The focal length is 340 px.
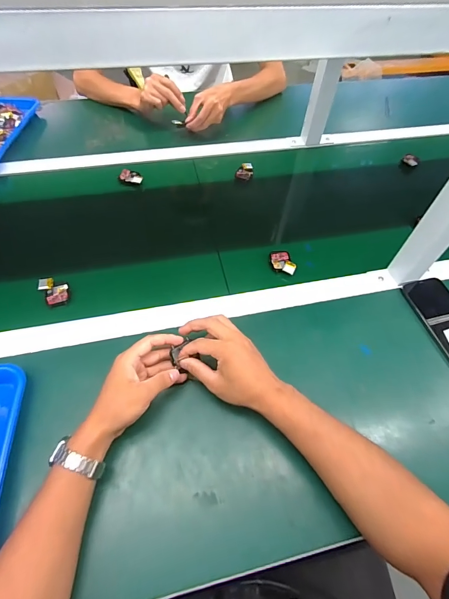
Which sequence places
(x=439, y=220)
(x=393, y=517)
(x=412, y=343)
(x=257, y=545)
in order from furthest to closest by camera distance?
(x=412, y=343), (x=439, y=220), (x=257, y=545), (x=393, y=517)

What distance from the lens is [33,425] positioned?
0.457 m

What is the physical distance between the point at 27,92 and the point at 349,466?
2.267 metres

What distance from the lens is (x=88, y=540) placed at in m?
0.389

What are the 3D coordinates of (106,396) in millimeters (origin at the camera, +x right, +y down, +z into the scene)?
(-136, 108, 402)

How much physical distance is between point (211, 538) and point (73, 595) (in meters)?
0.142

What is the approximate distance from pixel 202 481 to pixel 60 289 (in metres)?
0.350

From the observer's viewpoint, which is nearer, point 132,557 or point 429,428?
point 132,557

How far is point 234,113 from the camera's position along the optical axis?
0.959m

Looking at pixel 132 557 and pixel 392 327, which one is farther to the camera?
pixel 392 327

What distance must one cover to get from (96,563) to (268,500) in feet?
0.631

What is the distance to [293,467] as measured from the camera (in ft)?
1.434

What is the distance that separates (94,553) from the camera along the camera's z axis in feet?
1.262

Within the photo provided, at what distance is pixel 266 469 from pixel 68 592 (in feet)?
0.754

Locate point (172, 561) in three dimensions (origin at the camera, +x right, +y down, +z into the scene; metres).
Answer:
(-0.055, 0.272, 0.388)

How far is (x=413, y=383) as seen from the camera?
1.635ft

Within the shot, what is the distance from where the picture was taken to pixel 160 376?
43.0 cm

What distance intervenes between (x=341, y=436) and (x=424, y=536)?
0.105m

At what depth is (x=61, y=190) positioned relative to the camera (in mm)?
706

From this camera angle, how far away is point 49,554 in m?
0.349

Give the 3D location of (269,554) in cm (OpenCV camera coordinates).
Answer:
(4.8, 27.2, 40.0)

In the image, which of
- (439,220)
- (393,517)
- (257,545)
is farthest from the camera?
(439,220)
